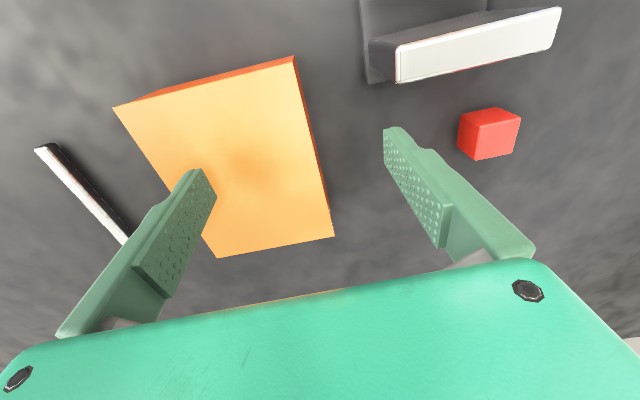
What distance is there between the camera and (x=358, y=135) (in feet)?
0.69

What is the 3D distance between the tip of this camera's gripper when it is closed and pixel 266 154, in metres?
0.03

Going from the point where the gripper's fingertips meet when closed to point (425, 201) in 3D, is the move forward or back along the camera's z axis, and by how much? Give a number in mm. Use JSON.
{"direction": "back", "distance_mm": 52}

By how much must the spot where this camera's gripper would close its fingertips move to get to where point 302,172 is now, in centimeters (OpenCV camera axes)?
(0.3, 0.1, 2.5)

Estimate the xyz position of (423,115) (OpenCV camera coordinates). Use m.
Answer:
(0.086, -0.070, 0.202)

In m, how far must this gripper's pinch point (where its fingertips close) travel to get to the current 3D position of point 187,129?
0.07

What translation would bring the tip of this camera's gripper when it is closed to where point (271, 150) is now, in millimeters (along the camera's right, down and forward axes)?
(-17, -12, 14)

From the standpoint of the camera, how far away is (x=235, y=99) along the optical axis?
5.47 inches

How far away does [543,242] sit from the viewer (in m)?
0.30

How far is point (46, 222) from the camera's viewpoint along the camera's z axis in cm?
24.7

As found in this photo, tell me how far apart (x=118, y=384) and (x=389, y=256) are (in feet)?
0.96

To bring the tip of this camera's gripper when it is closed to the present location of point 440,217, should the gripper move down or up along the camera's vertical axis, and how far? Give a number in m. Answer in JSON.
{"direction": "down", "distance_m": 0.026}

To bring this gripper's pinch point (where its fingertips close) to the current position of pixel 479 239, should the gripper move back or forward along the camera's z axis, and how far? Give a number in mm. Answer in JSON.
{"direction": "back", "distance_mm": 76}

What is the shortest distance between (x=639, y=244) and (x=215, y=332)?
20.14 inches

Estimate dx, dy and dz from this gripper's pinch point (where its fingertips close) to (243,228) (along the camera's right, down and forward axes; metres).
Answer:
(-0.047, 0.043, 0.052)

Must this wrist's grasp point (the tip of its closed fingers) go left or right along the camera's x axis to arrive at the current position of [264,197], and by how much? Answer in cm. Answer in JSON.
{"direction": "left", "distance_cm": 2.6}

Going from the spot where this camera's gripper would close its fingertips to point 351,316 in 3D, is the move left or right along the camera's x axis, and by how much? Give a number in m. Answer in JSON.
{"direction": "right", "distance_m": 0.020}

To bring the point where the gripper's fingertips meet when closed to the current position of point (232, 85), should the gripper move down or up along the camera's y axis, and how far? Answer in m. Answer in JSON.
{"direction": "up", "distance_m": 0.043}

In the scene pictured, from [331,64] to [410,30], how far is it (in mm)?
55

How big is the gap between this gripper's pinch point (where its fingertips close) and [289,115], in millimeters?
30
